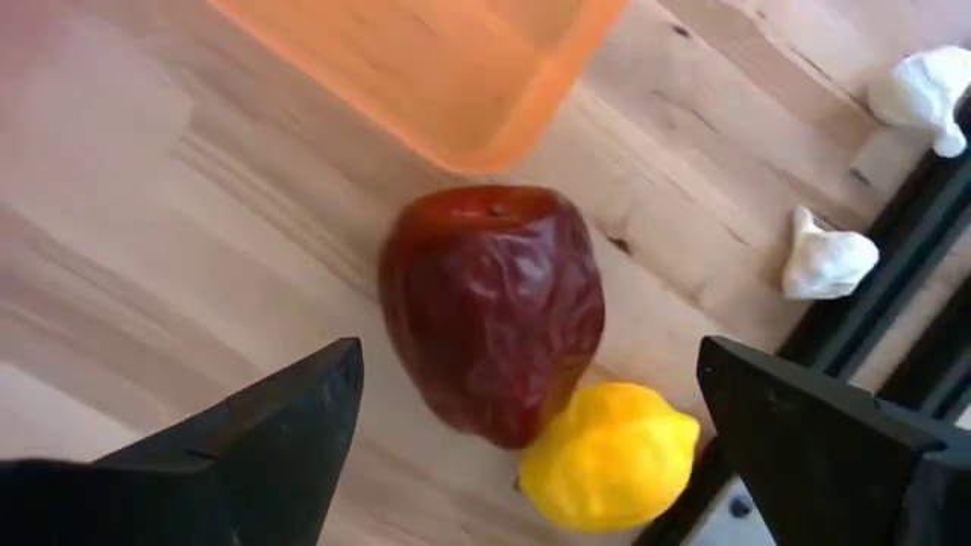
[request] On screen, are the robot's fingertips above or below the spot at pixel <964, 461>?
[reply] above
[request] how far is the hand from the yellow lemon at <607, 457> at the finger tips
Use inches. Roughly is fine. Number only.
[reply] 4
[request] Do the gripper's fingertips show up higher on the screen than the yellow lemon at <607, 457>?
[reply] yes
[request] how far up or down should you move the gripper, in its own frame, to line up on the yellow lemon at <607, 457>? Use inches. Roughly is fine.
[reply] down: 3
